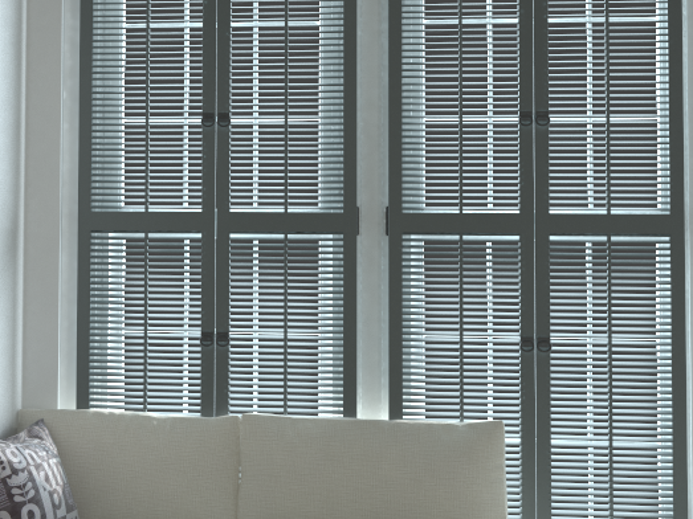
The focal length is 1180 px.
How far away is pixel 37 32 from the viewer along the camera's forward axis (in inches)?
141

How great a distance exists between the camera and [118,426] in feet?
11.6

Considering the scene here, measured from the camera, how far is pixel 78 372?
3.61 meters

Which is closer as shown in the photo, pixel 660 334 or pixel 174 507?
pixel 174 507

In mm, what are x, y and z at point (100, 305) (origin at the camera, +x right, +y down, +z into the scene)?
(-778, 146, 3678)

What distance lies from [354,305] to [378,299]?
9cm

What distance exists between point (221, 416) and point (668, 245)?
1.45 meters

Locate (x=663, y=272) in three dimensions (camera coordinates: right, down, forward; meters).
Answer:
(0.95, 0.03, 3.69)

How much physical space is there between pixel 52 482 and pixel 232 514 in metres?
0.56

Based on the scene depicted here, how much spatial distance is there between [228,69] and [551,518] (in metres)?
1.65

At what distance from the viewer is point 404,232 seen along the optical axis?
359cm

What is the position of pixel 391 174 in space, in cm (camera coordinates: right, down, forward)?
(13, -26, 358)

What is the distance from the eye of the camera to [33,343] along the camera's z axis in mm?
3627

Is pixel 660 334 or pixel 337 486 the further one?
pixel 660 334

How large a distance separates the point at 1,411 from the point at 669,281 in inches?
78.8

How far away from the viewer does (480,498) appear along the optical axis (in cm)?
348

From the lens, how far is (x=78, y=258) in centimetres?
359

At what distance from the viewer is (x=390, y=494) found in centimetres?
346

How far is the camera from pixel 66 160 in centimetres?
364

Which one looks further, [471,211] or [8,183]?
[471,211]

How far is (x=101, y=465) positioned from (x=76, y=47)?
4.25 ft
